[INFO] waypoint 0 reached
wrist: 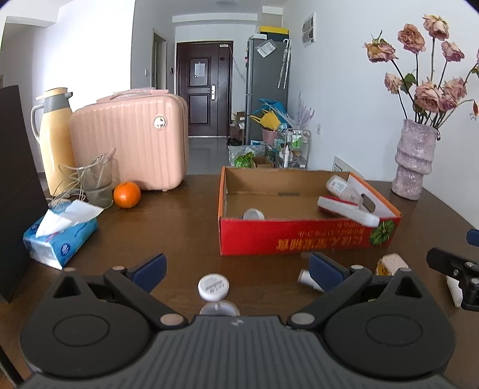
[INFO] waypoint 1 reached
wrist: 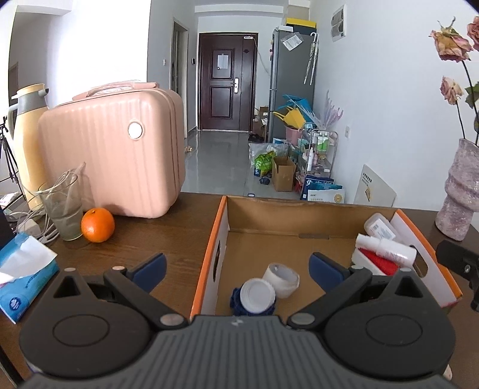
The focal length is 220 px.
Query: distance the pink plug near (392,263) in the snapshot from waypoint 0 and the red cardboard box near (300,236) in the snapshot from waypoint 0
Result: 160 mm
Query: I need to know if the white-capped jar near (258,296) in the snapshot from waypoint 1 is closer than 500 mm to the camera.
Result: yes
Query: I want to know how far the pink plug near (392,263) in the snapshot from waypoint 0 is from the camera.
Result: 276 mm
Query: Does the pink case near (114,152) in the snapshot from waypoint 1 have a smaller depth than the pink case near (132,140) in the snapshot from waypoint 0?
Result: yes
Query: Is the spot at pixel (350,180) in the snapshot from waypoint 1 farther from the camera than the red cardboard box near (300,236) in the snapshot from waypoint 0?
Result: yes
